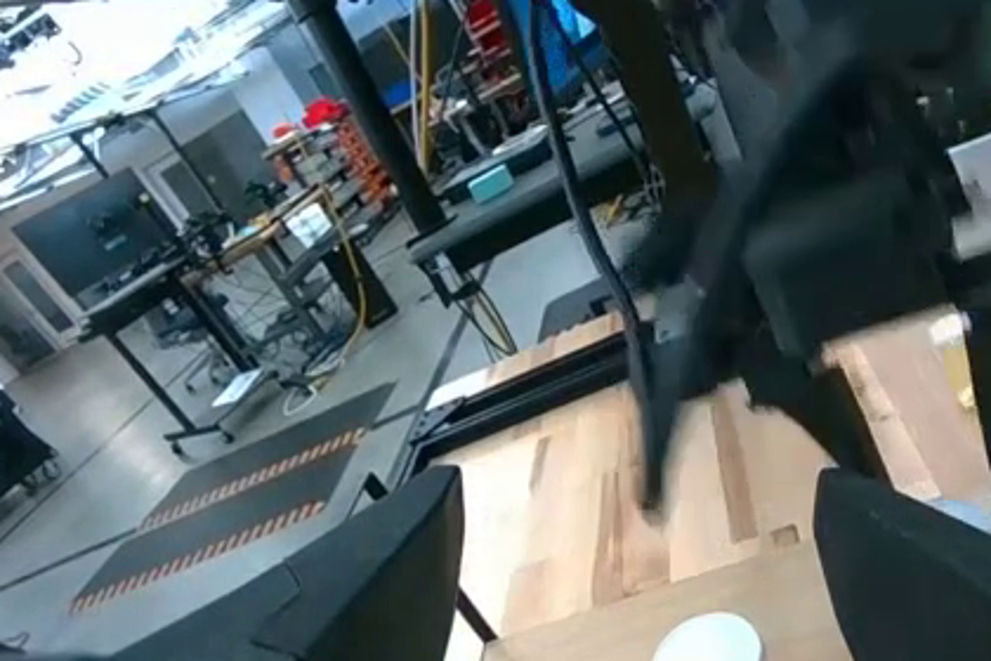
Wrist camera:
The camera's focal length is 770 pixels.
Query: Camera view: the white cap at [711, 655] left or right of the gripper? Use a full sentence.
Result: To bring the tool in line with the white cap at [711, 655], nudge it right.
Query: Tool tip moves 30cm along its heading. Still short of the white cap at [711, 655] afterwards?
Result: no
